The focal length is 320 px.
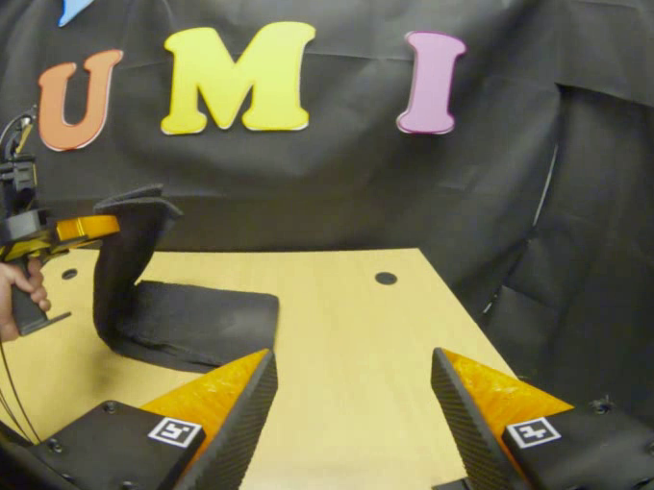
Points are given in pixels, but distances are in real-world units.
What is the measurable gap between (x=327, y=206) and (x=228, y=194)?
260mm

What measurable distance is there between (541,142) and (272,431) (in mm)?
969

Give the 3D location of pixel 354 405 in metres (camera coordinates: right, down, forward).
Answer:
(0.036, 0.280, 0.411)

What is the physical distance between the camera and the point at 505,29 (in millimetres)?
520

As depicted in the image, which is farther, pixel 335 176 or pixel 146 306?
pixel 335 176

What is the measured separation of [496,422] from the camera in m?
0.074

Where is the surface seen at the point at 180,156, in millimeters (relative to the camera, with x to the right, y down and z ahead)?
(-381, -251, 697)

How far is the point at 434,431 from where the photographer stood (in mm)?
354

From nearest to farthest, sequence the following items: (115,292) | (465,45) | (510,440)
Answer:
(510,440), (115,292), (465,45)

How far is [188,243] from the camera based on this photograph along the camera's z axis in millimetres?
821

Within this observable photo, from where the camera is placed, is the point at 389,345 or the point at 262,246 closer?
the point at 389,345

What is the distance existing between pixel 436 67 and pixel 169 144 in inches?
27.69

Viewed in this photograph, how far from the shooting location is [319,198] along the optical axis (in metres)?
0.776

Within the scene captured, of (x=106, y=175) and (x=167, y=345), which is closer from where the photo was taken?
(x=167, y=345)

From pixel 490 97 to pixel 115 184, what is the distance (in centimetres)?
106.4

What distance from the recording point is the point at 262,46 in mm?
580

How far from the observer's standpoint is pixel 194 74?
23.63 inches

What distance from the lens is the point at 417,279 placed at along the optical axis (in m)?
0.735

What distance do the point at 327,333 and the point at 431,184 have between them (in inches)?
19.89

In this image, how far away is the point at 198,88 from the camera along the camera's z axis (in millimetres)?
622

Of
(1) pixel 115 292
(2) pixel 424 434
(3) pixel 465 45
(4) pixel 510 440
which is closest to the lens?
(4) pixel 510 440

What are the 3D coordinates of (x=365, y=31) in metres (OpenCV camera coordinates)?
(0.079, -0.580, 0.566)

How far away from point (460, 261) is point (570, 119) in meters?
0.602
